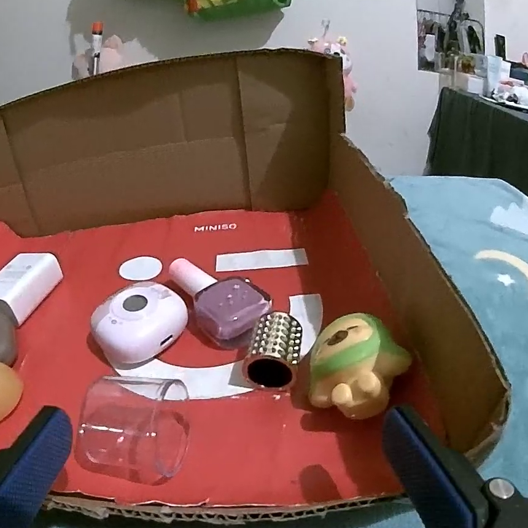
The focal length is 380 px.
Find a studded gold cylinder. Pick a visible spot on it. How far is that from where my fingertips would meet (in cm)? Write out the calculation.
Where the fingertips would meet: pixel (228, 404), depth ≈ 12.9 cm
Studded gold cylinder: pixel (283, 341), depth ≈ 16.8 cm
Forward = object depth - fingertip depth = 16.8 - 12.9 = 3.9 cm
Right of the fingertips ≈ 2.5 cm
Down from the fingertips ≈ -1.8 cm
Distance = sqrt(forward^2 + right^2 + down^2) = sqrt(3.9^2 + 2.5^2 + (-1.8)^2) = 5.0 cm
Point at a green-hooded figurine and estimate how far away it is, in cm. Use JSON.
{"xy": [355, 361], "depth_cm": 14.1}
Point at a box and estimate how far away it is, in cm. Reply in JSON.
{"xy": [236, 131], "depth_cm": 27.8}
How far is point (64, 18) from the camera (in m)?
0.927
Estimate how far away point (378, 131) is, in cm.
116.4
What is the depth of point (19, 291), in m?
0.225
